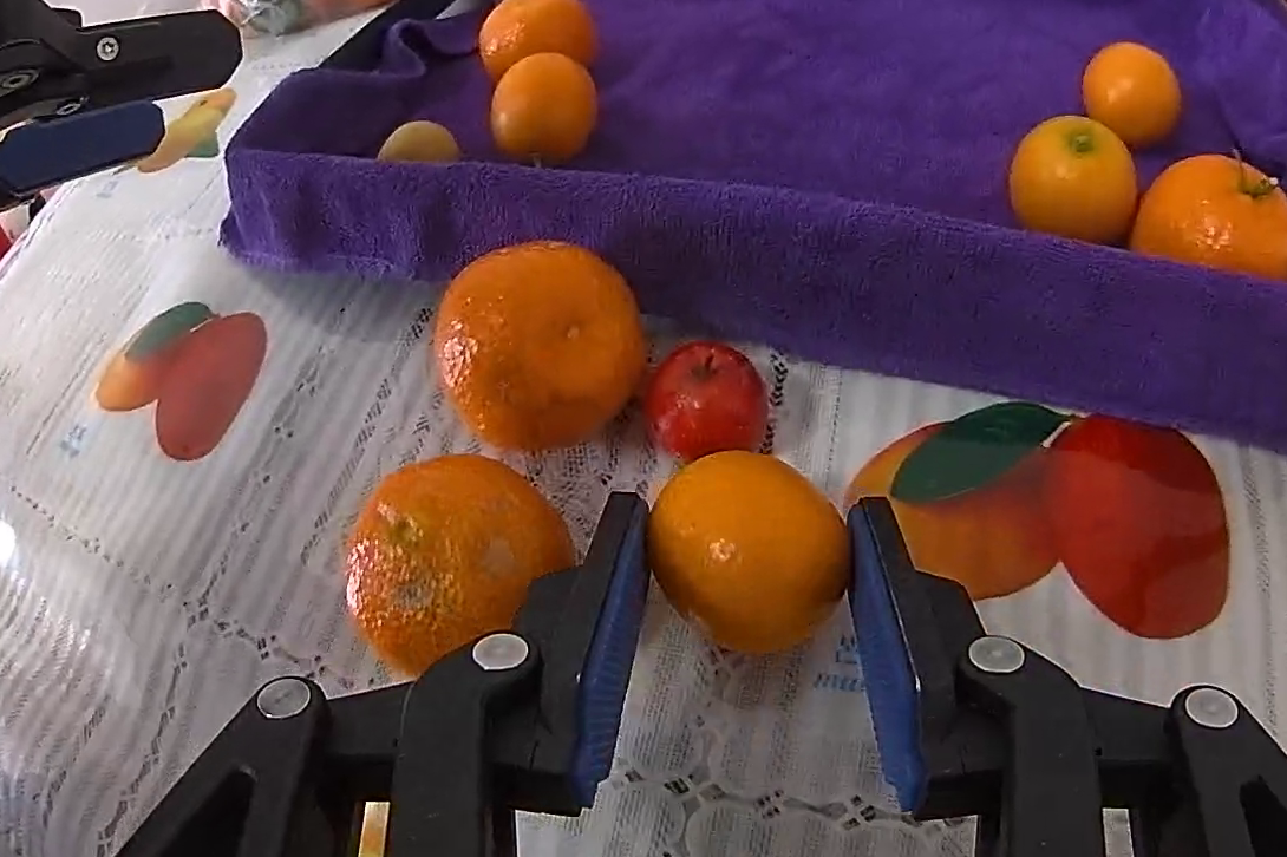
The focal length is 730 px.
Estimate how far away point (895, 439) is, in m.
0.148
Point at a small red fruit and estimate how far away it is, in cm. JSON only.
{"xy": [705, 399], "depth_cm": 13.6}
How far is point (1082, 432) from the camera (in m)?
0.145
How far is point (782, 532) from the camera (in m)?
0.102
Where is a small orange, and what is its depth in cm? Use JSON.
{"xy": [750, 553], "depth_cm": 10.0}
